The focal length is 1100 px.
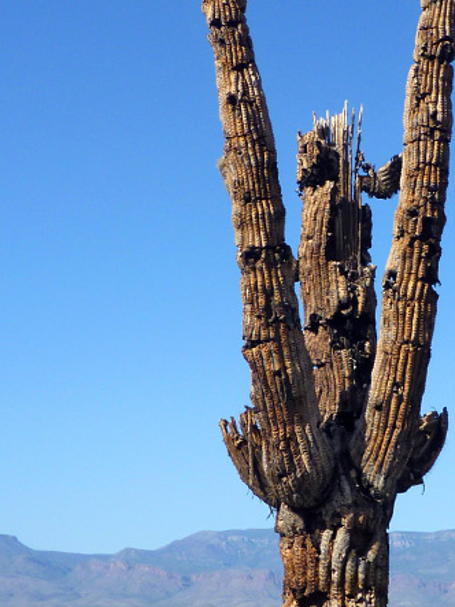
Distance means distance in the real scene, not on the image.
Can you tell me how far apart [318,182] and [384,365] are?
1674 millimetres

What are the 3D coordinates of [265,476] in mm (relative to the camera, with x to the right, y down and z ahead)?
(264, 1153, 7415)

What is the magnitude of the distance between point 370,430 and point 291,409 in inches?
26.6

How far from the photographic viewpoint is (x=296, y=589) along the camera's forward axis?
7.43 m

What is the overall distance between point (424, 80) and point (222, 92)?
1.54m

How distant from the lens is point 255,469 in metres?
7.47

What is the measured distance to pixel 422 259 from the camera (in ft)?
25.9

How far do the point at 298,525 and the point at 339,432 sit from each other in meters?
0.72

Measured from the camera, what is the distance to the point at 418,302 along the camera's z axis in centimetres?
780

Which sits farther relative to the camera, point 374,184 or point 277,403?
point 374,184

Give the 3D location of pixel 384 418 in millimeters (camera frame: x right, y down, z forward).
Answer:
(1097, 799, 7593)

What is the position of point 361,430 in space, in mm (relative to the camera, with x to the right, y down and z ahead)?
(942, 889, 7656)

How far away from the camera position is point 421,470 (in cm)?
783

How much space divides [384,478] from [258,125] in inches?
104

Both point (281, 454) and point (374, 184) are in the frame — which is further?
point (374, 184)

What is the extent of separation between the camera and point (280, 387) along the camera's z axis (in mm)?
7293

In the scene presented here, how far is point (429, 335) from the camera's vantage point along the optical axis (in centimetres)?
777

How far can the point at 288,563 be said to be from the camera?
7522mm

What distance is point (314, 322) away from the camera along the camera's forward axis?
8.22 metres

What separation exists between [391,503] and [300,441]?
34.3 inches
